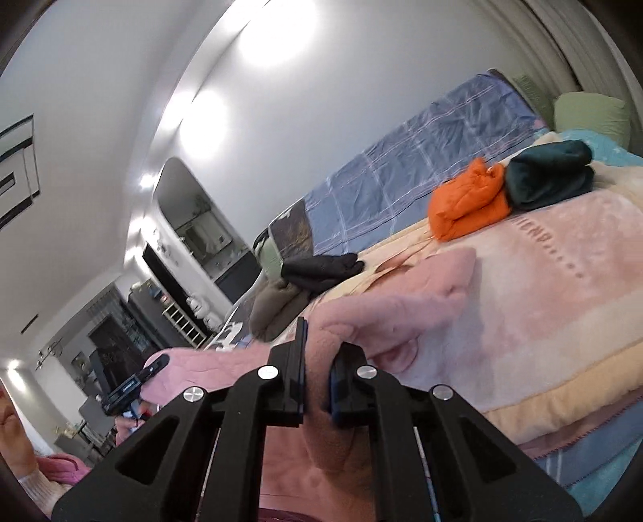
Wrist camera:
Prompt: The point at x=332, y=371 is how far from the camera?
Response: 9.1 centimeters

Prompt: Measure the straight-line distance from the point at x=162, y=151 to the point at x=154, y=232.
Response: 157.5 centimeters

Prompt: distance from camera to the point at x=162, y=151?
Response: 225.0 centimeters

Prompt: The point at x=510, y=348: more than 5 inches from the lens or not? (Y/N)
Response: Y

